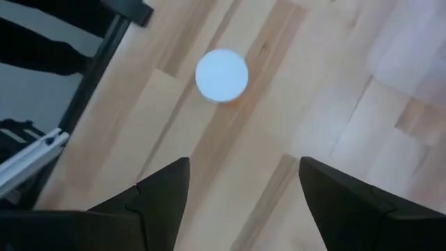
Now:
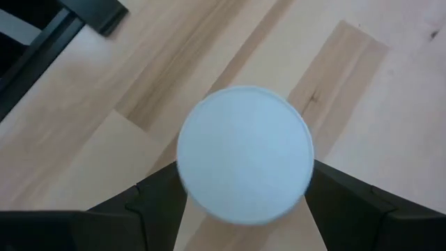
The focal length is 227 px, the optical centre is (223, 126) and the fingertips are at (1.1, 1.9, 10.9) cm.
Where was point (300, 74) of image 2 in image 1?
[256, 33]
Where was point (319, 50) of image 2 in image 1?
[266, 17]
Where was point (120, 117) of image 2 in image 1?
[159, 72]
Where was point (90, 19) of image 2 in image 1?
[133, 17]
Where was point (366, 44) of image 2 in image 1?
[294, 10]
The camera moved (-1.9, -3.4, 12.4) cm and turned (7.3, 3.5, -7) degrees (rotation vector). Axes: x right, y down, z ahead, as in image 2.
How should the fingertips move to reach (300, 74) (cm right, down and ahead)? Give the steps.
In image 1: (256, 33)
Lens distortion: small
With the camera's turn undone = (256, 33) rotated by (-7.3, -3.5, 7) degrees = (250, 69)
Parallax in x = 250 - 300 = -50 px
Pixels from centre = 250 - 223 = 27 px
Depth = (focal length × move right - pixels from centre × move ahead) / parallax = (227 × (-1.9) - 27 × 12.4) / (-50) = (-431.3 - 334.8) / (-50) = -766.1 / (-50) = 15.3 cm
Right of the camera = (x - centre x) × depth / focal length = (300 - 223) × 15.3 / 227 = 5.2 cm
Down from the camera = (y - centre y) × depth / focal length = (74 - 126) × 15.3 / 227 = -3.5 cm
From the fingertips = (right, down, depth) - fingertips = (5.2, -3.5, 15.3) - (1.1, 1.9, 10.9) = (4.1, -5.4, 4.4) cm
Is that point where the fingertips would close? no
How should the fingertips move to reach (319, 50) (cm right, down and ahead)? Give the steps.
In image 1: (266, 17)
Lens distortion: small
With the camera's turn undone = (266, 17) rotated by (-7.3, -3.5, 7) degrees = (261, 56)
Parallax in x = 261 - 319 = -58 px
Pixels from centre = 261 - 223 = 38 px
Depth = (focal length × move right - pixels from centre × move ahead) / parallax = (227 × (-1.9) - 38 × 12.4) / (-58) = (-431.3 - 471.2) / (-58) = -902.5 / (-58) = 15.6 cm
Right of the camera = (x - centre x) × depth / focal length = (319 - 223) × 15.6 / 227 = 6.6 cm
Down from the camera = (y - centre y) × depth / focal length = (50 - 126) × 15.6 / 227 = -5.2 cm
From the fingertips = (right, down, depth) - fingertips = (6.6, -5.2, 15.6) - (1.1, 1.9, 10.9) = (5.5, -7.1, 4.7) cm
Is that point where the fingertips would close? no
